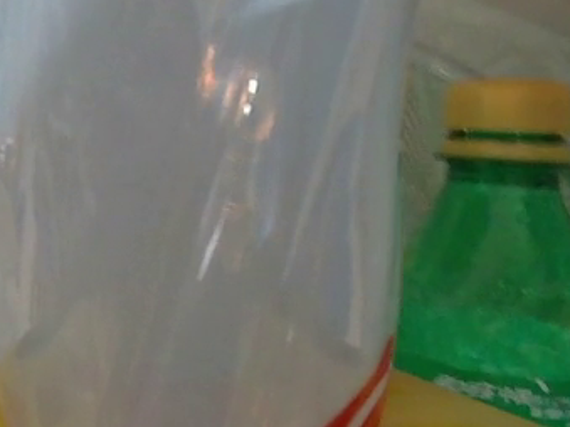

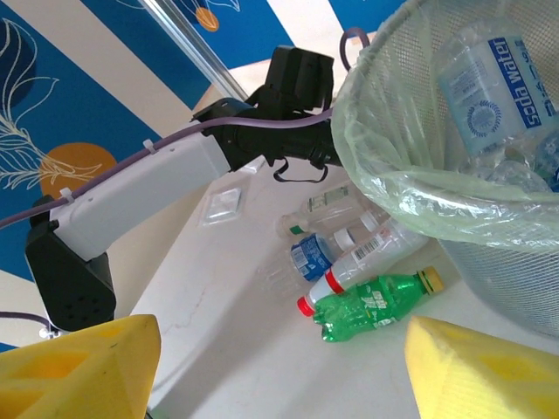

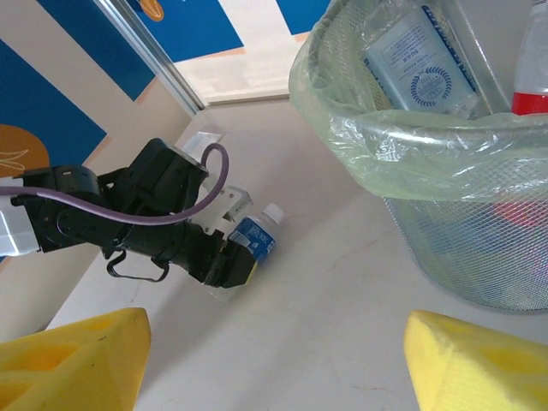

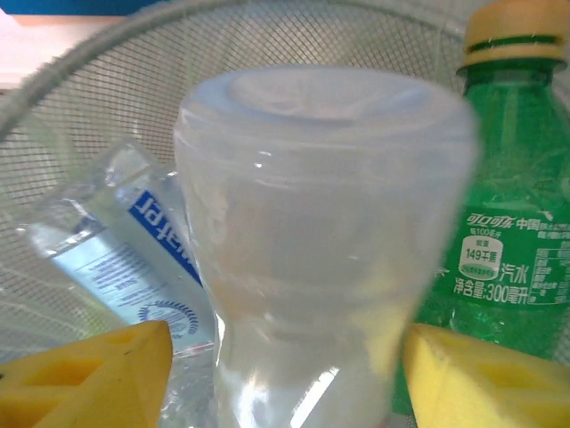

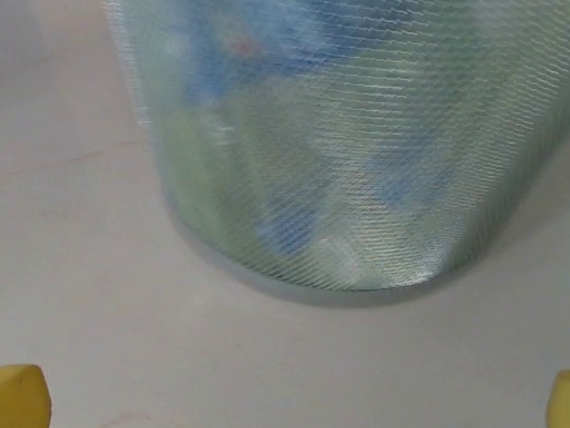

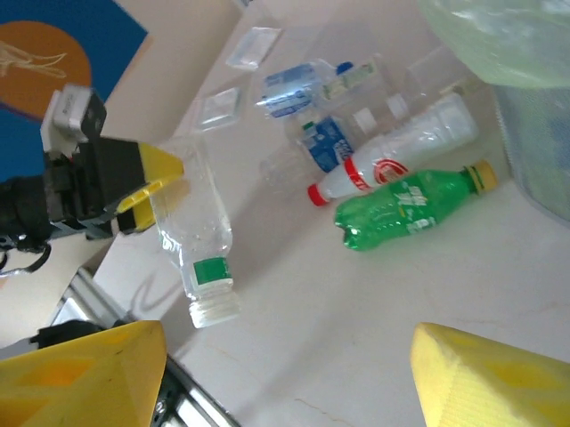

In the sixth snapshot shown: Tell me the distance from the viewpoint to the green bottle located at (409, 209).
About 0.345 meters from the camera.
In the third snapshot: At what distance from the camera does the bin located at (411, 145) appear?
Roughly 0.159 meters.
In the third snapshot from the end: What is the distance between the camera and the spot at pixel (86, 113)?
I'd say 0.170 meters.
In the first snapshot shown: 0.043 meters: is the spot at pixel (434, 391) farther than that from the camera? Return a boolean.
True
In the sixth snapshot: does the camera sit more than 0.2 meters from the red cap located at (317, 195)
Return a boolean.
True
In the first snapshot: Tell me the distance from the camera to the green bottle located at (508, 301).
That's 0.158 meters.
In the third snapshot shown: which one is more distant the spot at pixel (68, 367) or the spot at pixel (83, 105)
The spot at pixel (83, 105) is further away.
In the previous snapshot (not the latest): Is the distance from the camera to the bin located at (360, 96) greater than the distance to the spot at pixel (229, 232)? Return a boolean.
False
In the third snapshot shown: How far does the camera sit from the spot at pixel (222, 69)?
It's roughly 0.810 meters from the lens.
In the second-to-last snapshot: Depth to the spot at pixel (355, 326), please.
Close to 0.238 meters.
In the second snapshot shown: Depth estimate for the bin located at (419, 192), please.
Its depth is about 0.185 meters.
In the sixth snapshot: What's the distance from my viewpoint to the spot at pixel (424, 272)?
The camera is 0.366 meters from the spot at pixel (424, 272).
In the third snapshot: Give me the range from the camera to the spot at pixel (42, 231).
The depth is 0.298 meters.
